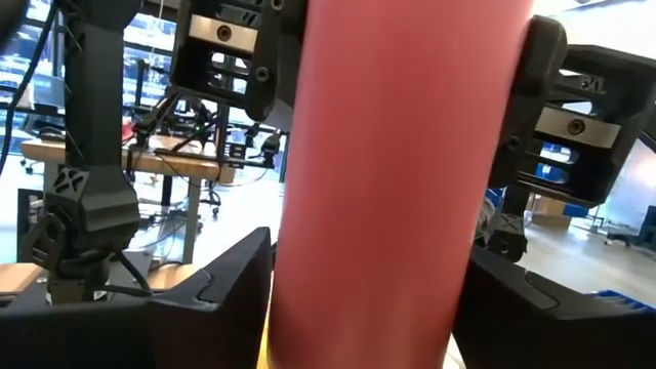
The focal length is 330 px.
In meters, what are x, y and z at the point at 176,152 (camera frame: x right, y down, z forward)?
(-0.752, -0.174, 1.622)

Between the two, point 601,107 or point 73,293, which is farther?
point 73,293

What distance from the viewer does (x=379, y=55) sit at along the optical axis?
62 mm

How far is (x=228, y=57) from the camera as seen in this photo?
0.466 ft

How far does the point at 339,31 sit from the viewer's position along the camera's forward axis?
0.064 metres

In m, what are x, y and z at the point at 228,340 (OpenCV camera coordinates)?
(-0.021, 0.032, 0.068)

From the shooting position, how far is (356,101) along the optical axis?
2.55 inches

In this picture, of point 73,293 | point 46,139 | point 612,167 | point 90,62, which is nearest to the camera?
point 612,167

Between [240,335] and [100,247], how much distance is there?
363 mm

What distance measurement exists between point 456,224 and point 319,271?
31 mm

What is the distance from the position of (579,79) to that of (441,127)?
11.2 cm

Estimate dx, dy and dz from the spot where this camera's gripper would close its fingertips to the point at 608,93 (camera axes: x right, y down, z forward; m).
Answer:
(0.100, -0.056, 0.020)

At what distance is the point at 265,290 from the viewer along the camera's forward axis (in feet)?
0.304

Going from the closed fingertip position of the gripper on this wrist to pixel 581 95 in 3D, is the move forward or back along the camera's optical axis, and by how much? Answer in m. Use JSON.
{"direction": "forward", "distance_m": 0.025}

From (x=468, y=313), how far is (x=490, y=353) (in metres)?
0.010

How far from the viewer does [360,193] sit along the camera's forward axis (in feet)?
0.215

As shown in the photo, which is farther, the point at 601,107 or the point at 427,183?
the point at 601,107

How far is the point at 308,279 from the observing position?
0.240 feet

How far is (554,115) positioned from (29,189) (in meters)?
2.496

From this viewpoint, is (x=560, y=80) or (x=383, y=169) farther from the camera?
(x=560, y=80)

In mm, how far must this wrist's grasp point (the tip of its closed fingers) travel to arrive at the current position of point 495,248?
523

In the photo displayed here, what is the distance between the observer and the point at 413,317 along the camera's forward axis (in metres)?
0.073

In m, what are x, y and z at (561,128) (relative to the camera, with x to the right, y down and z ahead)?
(0.090, -0.023, 0.127)

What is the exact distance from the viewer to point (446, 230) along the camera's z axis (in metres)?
0.068

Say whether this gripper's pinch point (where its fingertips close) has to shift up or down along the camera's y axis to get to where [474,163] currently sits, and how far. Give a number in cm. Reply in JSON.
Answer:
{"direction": "up", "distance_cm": 2.4}

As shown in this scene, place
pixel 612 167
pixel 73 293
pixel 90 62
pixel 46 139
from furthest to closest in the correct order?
pixel 46 139 → pixel 73 293 → pixel 90 62 → pixel 612 167

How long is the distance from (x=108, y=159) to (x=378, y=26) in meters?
0.374
